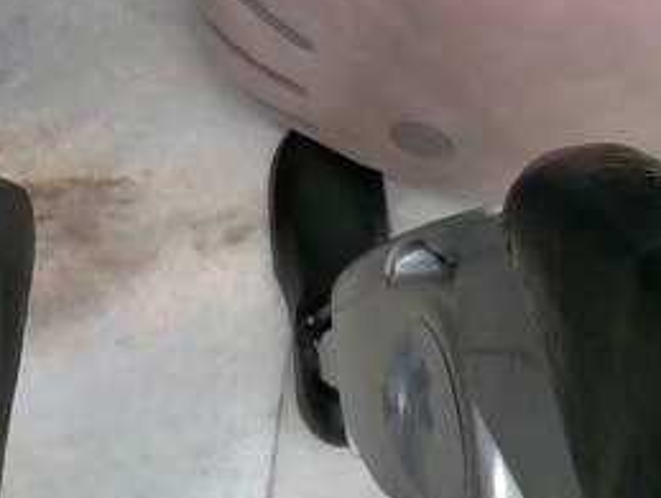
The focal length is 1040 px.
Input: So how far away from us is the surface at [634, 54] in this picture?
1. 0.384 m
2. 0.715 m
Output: 1
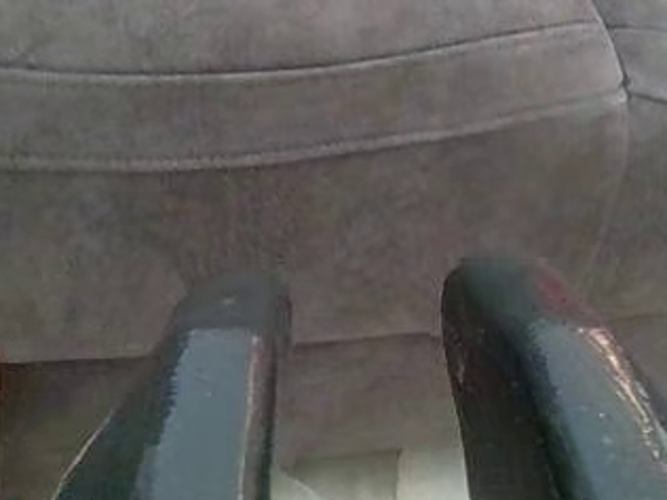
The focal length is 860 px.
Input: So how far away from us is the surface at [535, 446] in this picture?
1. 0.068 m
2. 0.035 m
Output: 1
